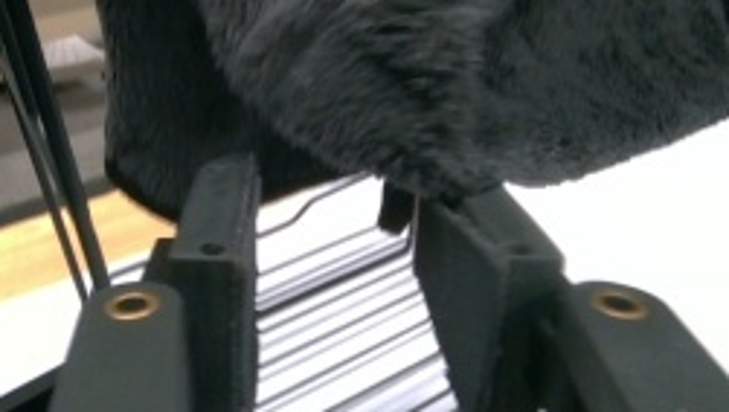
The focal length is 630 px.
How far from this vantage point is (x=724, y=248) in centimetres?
43.9

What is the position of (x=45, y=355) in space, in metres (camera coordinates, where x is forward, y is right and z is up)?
(0.330, -0.175, -0.083)

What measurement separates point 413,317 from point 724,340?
16.8 centimetres

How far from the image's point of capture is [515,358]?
0.263 ft

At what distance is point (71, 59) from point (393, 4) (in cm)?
178.3

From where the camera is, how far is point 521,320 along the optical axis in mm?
78

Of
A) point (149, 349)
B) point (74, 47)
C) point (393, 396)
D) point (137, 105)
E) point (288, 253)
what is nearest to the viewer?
point (149, 349)

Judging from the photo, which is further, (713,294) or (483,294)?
(713,294)

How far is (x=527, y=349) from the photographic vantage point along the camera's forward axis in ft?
0.263

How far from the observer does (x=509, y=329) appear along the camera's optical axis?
3.09 inches

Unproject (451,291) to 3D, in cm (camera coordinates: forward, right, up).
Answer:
(8.9, 1.1, -1.2)

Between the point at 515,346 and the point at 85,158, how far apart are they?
60.96 inches

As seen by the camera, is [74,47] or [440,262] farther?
[74,47]

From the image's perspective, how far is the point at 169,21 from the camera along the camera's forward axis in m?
0.096

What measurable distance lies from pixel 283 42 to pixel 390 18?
1.5 cm

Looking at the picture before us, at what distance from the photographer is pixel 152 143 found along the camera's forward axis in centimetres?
11.1

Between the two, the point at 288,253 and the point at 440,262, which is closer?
the point at 440,262

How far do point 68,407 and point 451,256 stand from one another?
2.07 inches

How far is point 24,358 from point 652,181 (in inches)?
17.27

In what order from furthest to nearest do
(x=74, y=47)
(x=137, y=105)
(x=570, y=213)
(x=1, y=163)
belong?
1. (x=74, y=47)
2. (x=1, y=163)
3. (x=570, y=213)
4. (x=137, y=105)

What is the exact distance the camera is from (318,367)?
1.122ft

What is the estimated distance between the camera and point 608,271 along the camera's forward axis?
0.415 meters

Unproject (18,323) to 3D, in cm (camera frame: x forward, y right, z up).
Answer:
(34.4, -20.0, -6.9)
